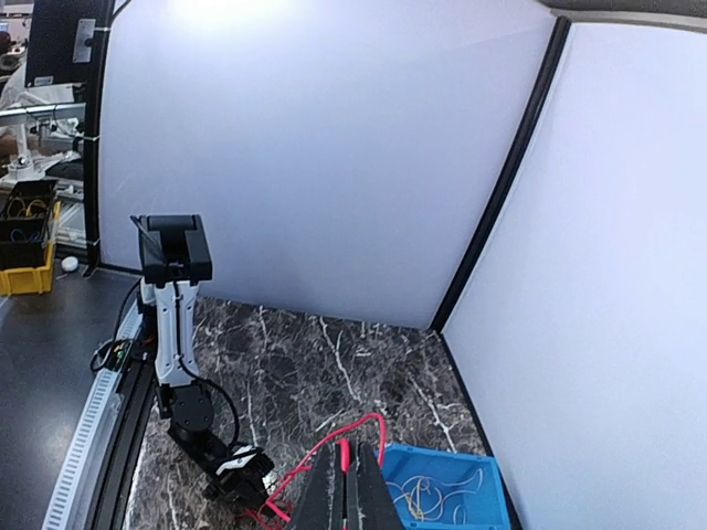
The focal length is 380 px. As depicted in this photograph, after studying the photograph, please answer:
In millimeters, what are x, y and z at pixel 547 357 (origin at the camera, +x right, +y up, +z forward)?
(413, -184, 676)

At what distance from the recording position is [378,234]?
96.1cm

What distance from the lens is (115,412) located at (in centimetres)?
57.5

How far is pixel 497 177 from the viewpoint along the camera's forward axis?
912mm

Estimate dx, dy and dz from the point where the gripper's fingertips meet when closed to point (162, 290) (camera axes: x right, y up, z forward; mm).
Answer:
(-234, 20, 360)

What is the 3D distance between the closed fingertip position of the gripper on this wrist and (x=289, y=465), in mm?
605

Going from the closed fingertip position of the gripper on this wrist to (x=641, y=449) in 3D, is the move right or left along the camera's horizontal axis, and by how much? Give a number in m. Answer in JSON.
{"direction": "right", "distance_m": 0.460}

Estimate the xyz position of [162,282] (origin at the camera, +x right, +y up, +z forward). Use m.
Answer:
(-0.229, -0.020, 0.446)

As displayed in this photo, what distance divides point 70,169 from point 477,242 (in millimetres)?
1588

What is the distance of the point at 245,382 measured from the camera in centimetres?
74.4

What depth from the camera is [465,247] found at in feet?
3.337

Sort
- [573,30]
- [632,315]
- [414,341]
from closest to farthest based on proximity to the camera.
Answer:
[632,315], [573,30], [414,341]

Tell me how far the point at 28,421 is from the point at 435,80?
42.58 inches

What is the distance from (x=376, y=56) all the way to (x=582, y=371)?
75.4 centimetres

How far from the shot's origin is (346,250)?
3.192 ft

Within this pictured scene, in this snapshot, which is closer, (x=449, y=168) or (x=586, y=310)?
(x=586, y=310)

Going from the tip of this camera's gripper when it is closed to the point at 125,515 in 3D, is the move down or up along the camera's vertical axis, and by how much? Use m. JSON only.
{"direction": "down", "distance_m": 0.332}

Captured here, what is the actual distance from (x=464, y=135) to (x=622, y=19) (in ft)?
1.554

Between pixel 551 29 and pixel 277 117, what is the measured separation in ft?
2.314

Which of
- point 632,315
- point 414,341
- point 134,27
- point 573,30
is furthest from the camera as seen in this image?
point 414,341

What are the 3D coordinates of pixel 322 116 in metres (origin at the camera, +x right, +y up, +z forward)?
(-0.046, 0.330, 0.791)

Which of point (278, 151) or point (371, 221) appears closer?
point (278, 151)

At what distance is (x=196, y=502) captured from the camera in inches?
19.41

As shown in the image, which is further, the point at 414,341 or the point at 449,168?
the point at 414,341

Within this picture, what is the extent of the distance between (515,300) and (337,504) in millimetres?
846

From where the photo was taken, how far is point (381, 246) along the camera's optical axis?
3.212 feet

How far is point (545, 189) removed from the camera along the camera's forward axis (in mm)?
767
